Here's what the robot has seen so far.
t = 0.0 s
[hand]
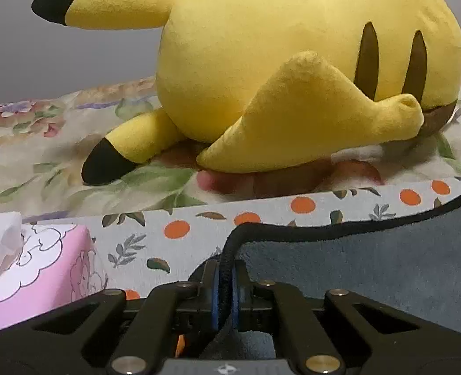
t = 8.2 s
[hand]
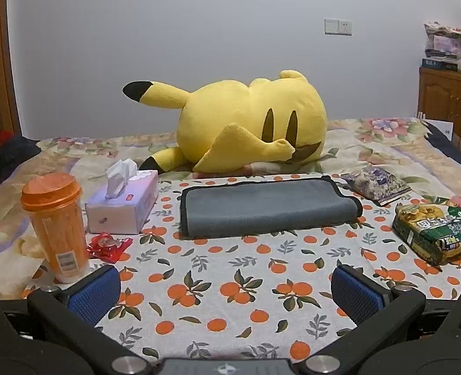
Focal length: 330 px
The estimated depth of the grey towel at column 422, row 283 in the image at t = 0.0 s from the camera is 7.1 inches.
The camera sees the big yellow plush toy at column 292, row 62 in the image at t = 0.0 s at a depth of 8.7 inches.
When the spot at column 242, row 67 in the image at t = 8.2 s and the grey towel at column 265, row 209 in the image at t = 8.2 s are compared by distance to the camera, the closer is the grey towel at column 265, row 209 in the image at t = 8.2 s.
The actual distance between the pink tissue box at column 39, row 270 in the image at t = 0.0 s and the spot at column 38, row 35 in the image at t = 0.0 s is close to 56.9 inches.
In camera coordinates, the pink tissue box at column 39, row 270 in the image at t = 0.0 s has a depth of 6.0 inches.
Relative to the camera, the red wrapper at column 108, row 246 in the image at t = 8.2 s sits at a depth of 18.0 inches.
